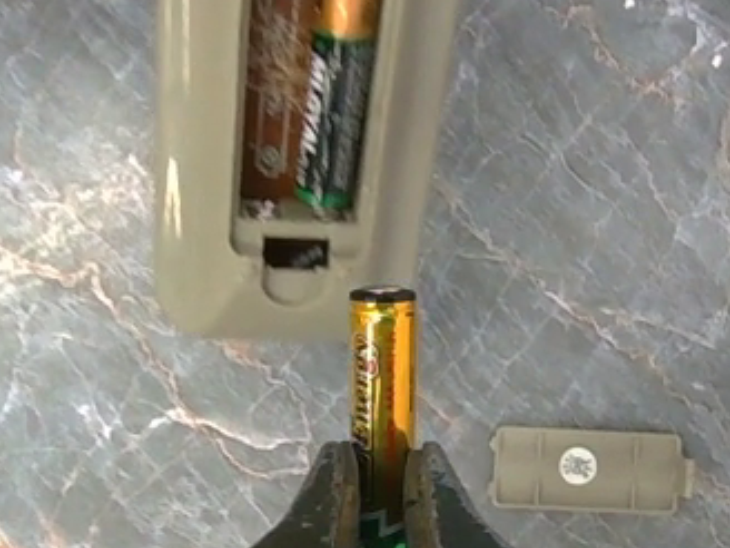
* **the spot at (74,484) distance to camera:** 27.6 cm
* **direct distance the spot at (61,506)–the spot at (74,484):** 0.8 cm
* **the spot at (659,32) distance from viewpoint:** 28.7 cm
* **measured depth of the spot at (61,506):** 27.6 cm
